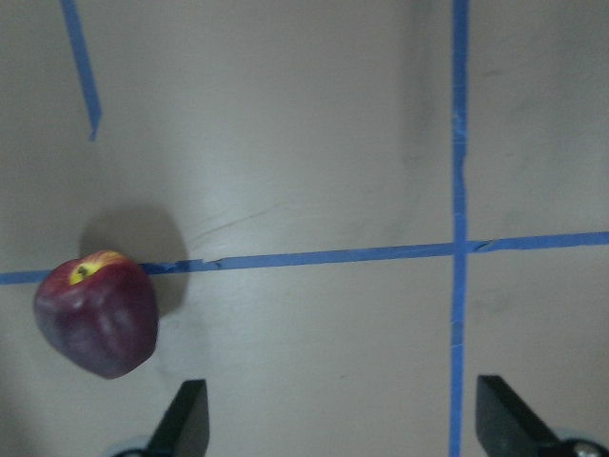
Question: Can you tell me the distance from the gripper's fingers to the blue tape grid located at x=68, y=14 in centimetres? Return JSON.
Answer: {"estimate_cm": 26.8}

